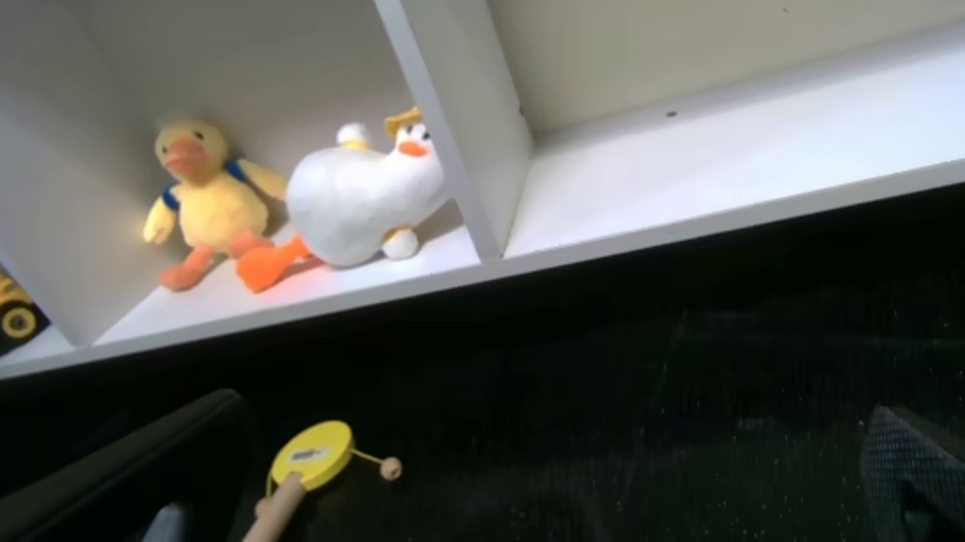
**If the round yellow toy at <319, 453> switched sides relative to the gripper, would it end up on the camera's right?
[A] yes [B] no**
A

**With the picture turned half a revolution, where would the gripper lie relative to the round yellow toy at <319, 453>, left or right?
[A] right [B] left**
B

